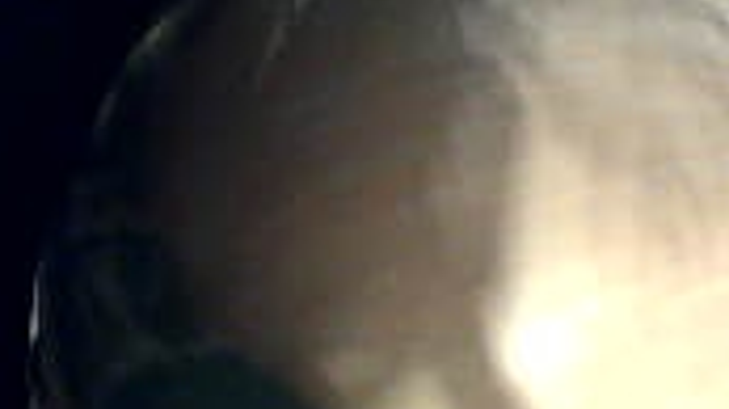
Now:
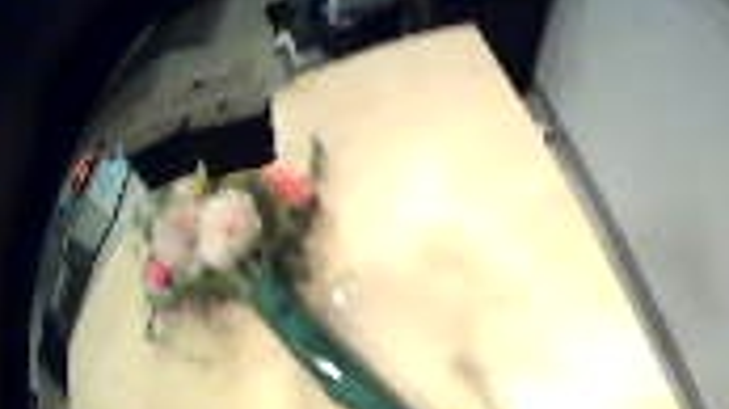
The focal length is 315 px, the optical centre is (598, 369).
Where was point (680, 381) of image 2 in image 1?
hidden
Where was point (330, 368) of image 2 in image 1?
out of view
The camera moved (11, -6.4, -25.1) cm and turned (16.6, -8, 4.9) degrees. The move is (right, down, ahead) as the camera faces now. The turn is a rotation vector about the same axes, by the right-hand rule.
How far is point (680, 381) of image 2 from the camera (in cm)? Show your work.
Match in image 1: hidden, so can't triangulate
Depth ≈ 111.9 cm
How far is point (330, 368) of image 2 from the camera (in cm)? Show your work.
Match in image 1: out of view, so can't triangulate
Depth ≈ 22.0 cm
